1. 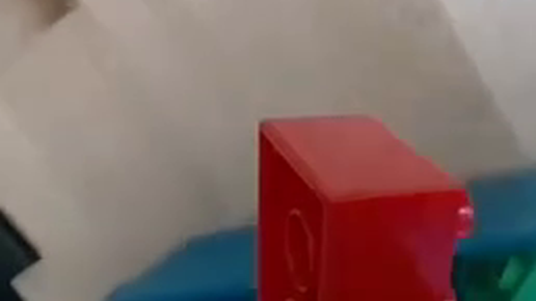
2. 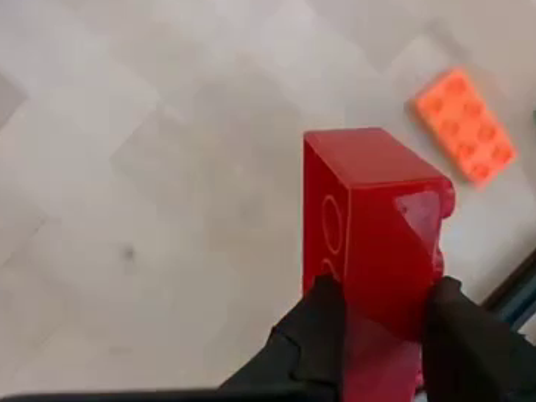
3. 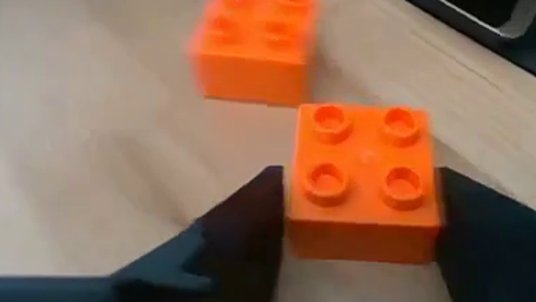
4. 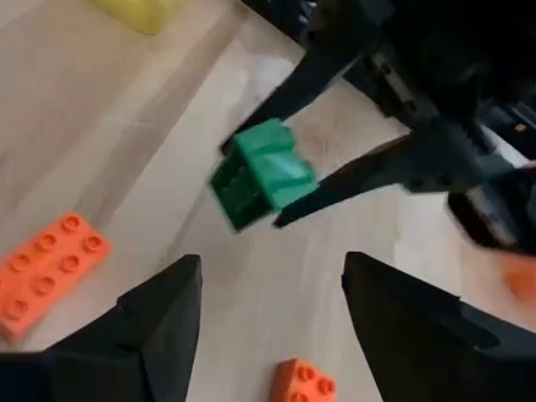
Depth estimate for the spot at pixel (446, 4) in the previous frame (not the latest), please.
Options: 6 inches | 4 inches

6 inches

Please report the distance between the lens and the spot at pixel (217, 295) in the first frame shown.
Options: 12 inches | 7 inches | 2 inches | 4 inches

7 inches

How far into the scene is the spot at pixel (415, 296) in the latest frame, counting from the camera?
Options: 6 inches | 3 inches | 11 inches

3 inches

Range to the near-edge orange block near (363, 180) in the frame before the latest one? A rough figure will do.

4 inches.

